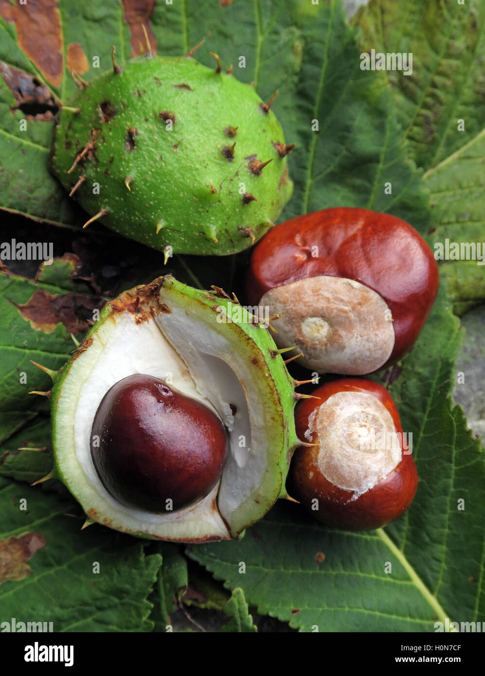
* **camera-to-horse chestnut seen at (345, 287) distance:** 16.2 cm.
* **spatial distance the green spiky husk seen at (263, 381) to the horse chestnut seen at (345, 287):** 2.9 cm.
* **the green spiky husk seen at (263, 381) observed depth:** 14.8 cm.
* **the shiny brown conker seen at (351, 456) distance to camera:** 16.1 cm.
* **the surface at (227, 314) distance to camera:** 14.6 cm.
* **line length the shiny brown conker seen at (351, 456) to the surface at (227, 314):** 4.0 cm.
* **measured depth of the surface at (306, 195):** 18.6 cm.
* **the surface at (73, 158) distance from lens:** 16.1 cm.
